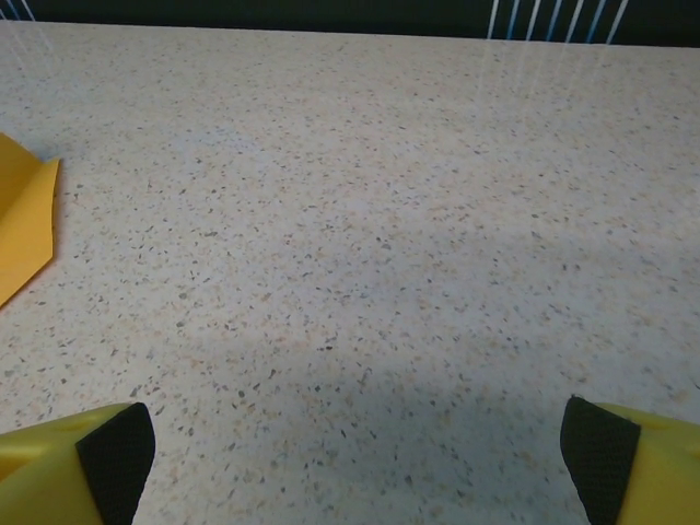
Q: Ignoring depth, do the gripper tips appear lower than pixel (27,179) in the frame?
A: yes
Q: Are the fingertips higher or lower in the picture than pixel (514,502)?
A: higher
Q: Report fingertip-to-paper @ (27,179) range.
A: 299 mm
